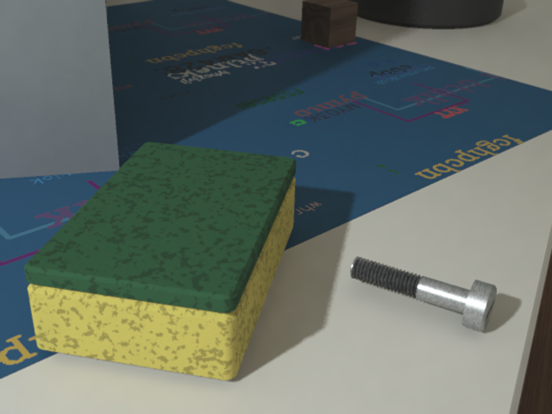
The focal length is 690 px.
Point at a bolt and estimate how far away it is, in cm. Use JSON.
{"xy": [431, 291], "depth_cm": 22.1}
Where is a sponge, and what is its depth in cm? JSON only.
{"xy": [166, 260], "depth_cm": 19.4}
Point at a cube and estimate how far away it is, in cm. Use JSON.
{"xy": [329, 22], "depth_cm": 50.1}
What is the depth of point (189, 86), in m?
0.423
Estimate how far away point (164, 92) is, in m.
0.411
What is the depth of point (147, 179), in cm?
23.9
